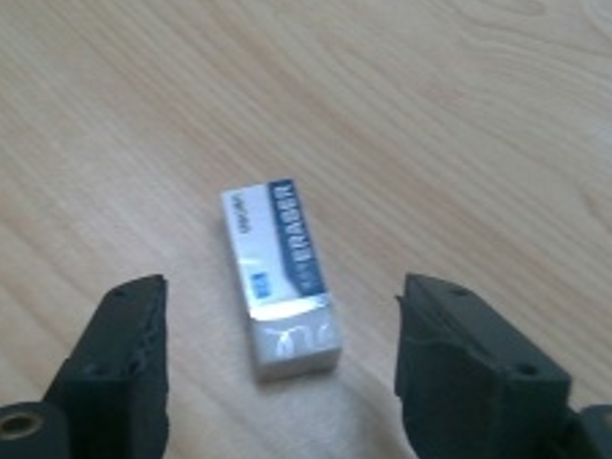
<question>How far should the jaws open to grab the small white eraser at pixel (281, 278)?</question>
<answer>The small white eraser at pixel (281, 278) is approximately 1.7 centimetres in width.</answer>
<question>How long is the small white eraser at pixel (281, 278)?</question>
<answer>Based on the photo, the length of the small white eraser at pixel (281, 278) is estimated at 4.5 centimetres.</answer>
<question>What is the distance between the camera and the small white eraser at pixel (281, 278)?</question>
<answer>The small white eraser at pixel (281, 278) has a depth from the camera of 12.6 centimetres.</answer>
